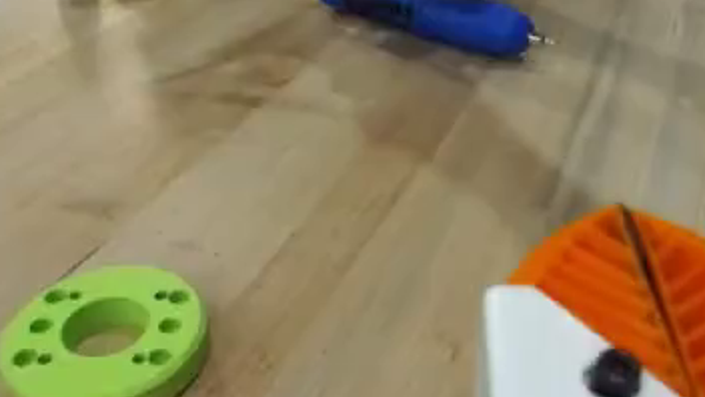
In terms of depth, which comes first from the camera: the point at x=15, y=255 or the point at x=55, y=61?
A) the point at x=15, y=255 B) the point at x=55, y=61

A) the point at x=15, y=255

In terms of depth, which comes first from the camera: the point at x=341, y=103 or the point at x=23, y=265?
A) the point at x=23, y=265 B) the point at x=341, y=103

A) the point at x=23, y=265

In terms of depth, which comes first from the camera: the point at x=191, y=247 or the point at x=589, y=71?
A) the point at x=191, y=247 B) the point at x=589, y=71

A) the point at x=191, y=247

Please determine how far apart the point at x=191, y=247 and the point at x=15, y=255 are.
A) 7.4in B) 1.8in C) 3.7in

C) 3.7in

